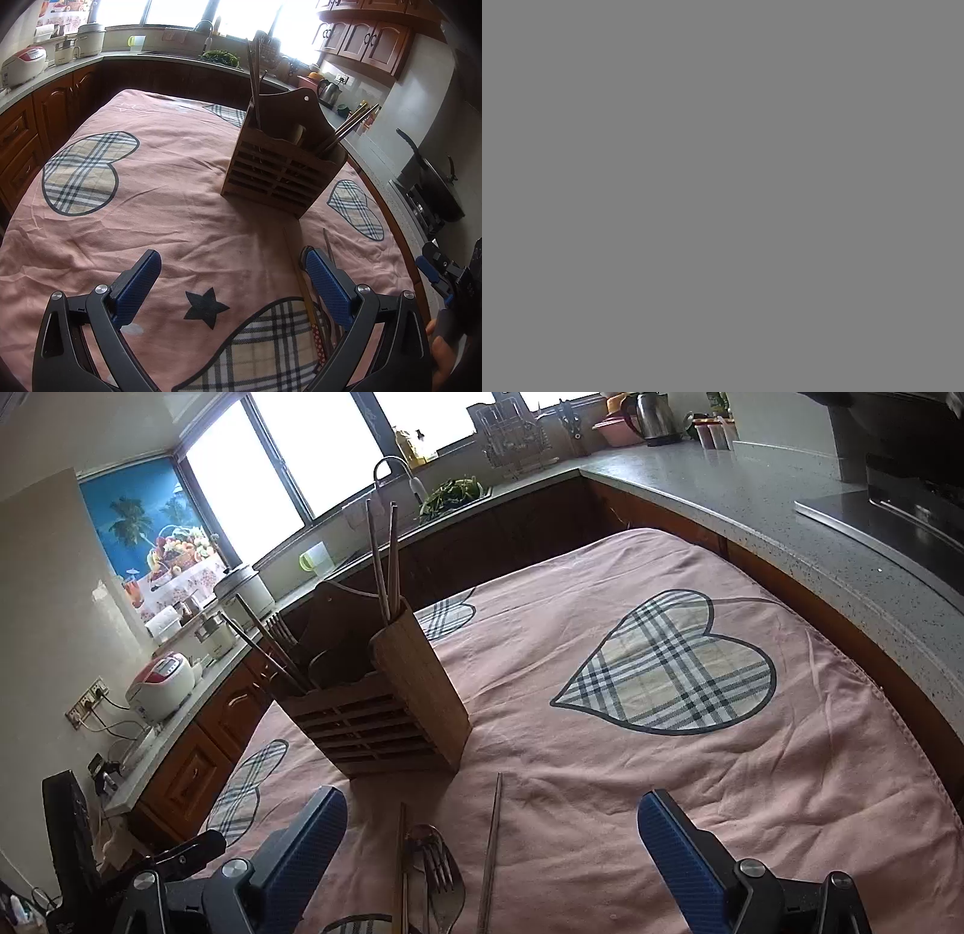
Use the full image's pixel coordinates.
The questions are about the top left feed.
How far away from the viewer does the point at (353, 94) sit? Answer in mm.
1148 millimetres from the camera.

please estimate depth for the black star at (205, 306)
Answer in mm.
Approximately 164 millimetres.

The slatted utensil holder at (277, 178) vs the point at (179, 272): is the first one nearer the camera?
Nope.

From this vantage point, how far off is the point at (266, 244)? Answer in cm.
Its depth is about 24.4 centimetres.

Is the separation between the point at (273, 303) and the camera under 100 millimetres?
Nope.

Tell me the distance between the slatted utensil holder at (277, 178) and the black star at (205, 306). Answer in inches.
Roughly 7.3 inches.

